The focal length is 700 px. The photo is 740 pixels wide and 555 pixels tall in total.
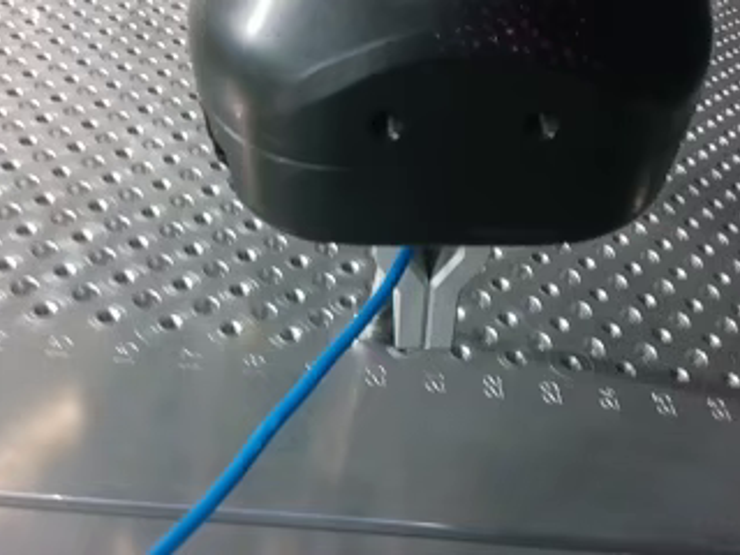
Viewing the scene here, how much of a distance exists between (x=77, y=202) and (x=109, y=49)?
14.0 cm

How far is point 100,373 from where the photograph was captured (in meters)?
0.214

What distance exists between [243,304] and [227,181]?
0.259 feet

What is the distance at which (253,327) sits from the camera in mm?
239

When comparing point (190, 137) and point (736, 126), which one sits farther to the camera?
point (736, 126)

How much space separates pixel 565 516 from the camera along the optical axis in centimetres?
20.0

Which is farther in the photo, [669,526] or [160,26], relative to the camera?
[160,26]

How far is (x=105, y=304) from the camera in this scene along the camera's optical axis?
23.7 centimetres

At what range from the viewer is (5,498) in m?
0.179

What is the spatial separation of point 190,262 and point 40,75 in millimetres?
158

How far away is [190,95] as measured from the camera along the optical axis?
35.7 centimetres

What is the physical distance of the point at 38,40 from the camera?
0.375 metres

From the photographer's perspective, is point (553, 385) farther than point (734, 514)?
Yes

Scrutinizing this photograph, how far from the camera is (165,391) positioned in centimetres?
21.2

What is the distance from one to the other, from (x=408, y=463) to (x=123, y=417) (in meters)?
0.084

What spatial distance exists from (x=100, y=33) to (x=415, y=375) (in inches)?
11.11

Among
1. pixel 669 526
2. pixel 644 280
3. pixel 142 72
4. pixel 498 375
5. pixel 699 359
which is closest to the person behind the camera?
pixel 669 526

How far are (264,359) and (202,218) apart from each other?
0.081 m

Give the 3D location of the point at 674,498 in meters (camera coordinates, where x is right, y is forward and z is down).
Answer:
(0.092, 0.211, 0.067)

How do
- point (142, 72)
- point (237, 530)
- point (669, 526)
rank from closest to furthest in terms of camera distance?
point (237, 530)
point (669, 526)
point (142, 72)

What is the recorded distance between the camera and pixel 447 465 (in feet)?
0.680

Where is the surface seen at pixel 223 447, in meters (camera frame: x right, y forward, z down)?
(-0.042, 0.200, 0.049)

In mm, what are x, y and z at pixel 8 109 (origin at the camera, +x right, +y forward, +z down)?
(-162, 320, -75)
